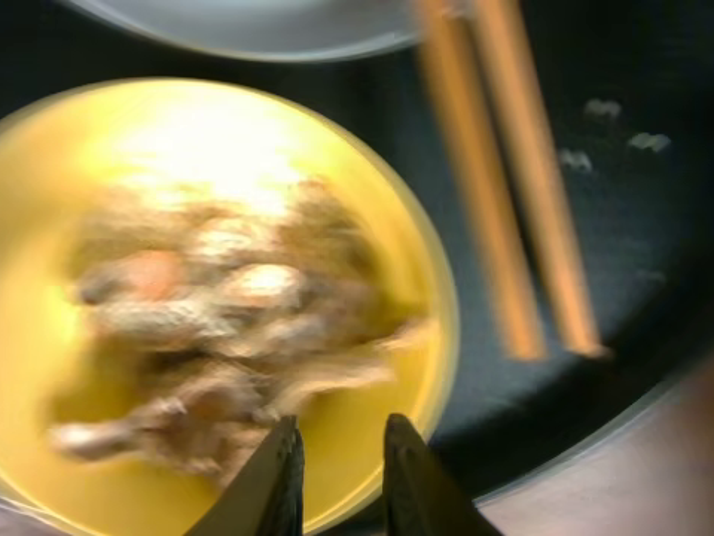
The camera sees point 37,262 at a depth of 125 millimetres.
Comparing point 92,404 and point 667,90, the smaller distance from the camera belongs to point 92,404.
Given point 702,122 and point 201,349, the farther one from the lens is point 702,122.
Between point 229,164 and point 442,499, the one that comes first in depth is point 442,499.
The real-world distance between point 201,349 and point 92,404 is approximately 34 millimetres.
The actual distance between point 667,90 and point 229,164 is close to 140 millimetres.
